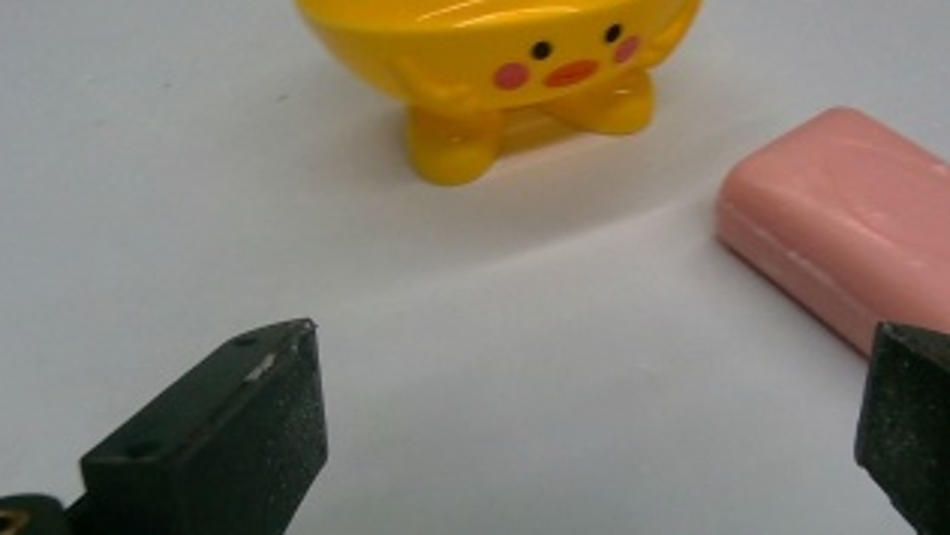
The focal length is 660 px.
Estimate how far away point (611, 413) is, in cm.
16.4
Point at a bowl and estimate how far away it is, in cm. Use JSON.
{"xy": [500, 37], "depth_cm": 16.3}
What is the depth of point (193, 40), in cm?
25.5
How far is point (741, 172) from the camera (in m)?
0.18
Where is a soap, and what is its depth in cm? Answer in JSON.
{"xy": [891, 229], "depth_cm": 16.1}
